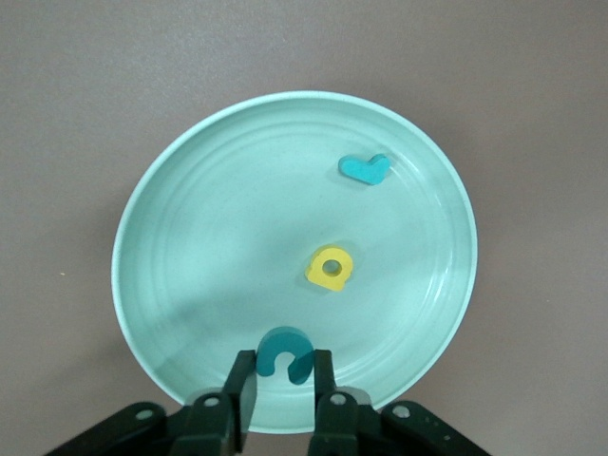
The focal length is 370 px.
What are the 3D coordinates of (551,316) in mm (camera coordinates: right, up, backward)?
(182, -63, -272)

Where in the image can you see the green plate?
[133, 238]

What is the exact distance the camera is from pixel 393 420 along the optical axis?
4.13 inches

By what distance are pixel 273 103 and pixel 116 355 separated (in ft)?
0.566

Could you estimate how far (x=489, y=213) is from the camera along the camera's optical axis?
0.780 feet

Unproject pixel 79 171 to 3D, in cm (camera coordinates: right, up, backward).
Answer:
(-11.7, 3.1, -18.7)

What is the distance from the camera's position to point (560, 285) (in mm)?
265

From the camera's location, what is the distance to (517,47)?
21.1cm

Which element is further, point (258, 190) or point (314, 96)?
point (258, 190)

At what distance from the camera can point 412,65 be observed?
20.3cm

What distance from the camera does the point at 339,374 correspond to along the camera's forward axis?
0.790 feet

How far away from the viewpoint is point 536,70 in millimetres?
217

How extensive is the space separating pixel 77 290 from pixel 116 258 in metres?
0.050

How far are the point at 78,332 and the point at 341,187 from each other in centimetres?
17.3

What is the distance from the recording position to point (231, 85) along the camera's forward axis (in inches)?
7.45

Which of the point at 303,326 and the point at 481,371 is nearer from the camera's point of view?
the point at 303,326

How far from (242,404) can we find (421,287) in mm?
142

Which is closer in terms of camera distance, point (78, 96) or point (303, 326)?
point (78, 96)
